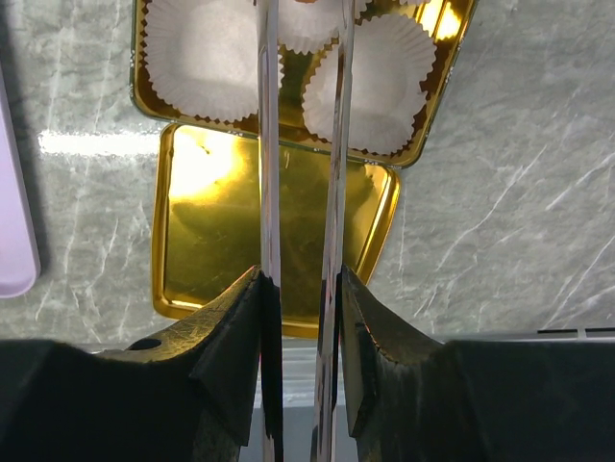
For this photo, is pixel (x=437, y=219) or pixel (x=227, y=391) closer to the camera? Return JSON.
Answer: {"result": "pixel (x=227, y=391)"}
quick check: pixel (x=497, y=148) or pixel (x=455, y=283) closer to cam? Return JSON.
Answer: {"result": "pixel (x=497, y=148)"}
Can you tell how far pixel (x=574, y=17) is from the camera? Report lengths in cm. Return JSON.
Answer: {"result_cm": 24.6}
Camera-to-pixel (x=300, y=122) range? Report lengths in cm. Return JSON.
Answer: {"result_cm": 24.8}
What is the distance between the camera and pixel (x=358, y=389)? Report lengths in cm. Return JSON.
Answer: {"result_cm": 7.7}
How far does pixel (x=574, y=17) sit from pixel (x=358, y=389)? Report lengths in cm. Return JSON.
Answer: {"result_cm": 29.0}
